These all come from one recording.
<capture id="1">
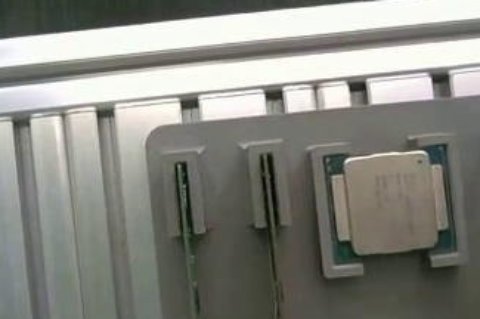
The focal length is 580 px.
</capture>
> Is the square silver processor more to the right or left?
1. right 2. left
1. right
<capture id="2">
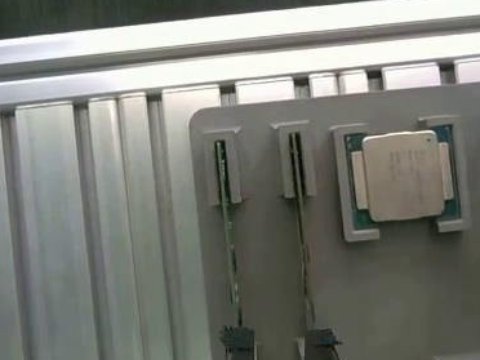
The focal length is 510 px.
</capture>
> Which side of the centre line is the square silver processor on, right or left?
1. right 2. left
1. right
